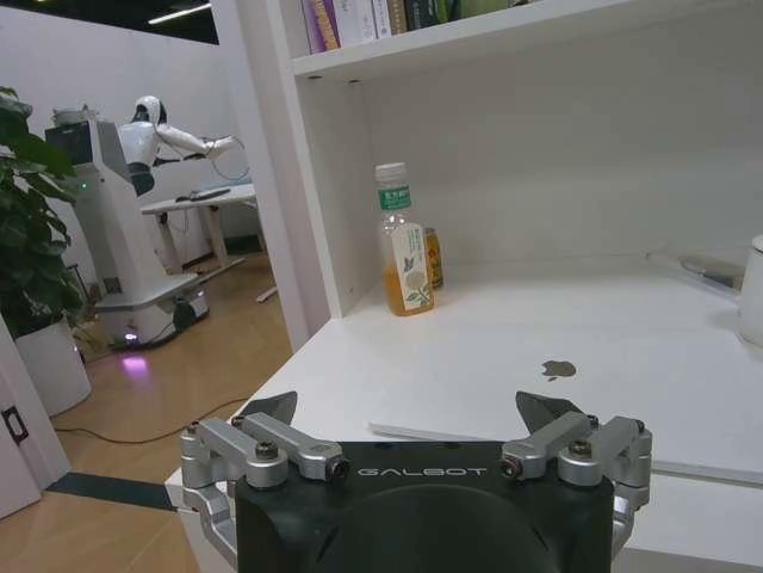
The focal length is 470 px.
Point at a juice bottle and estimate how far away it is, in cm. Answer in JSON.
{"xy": [403, 239], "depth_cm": 61.5}
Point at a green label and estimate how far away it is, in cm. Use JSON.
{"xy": [394, 199], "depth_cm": 61.2}
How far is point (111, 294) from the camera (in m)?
2.76
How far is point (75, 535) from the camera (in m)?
1.42
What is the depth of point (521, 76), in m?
0.71
